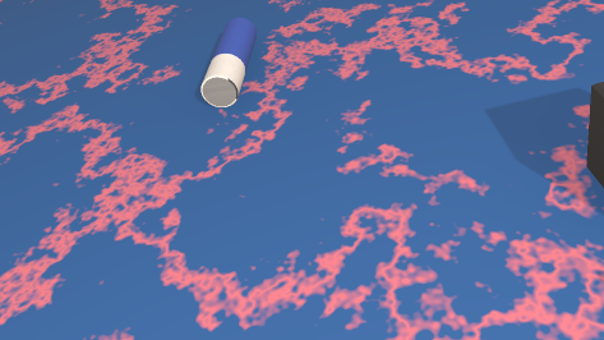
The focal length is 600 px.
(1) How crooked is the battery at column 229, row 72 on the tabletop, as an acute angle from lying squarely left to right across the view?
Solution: approximately 85°
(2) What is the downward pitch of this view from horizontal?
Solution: approximately 38°
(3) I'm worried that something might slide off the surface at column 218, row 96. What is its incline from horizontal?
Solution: approximately 90°
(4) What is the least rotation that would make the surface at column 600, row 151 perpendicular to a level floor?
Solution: approximately 0°
